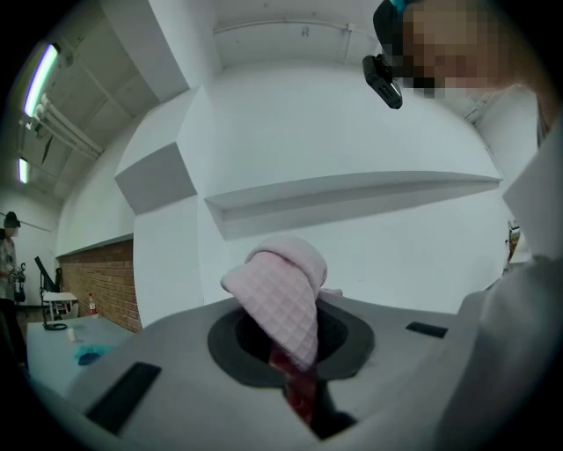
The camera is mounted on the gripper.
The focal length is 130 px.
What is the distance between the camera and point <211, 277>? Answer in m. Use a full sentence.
Measured from the camera, point <211, 277> is 0.410 meters away.
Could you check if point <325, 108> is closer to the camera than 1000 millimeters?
Yes
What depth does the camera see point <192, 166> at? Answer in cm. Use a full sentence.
The range from the camera to point <192, 166> is 40.0 centimeters.
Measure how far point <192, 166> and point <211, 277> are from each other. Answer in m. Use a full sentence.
The real-world distance between point <192, 166> and point <211, 277> is approximately 0.401 meters.
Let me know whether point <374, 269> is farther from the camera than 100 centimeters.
No
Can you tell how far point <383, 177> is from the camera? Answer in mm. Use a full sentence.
In camera coordinates, point <383, 177> has a depth of 522 millimeters.
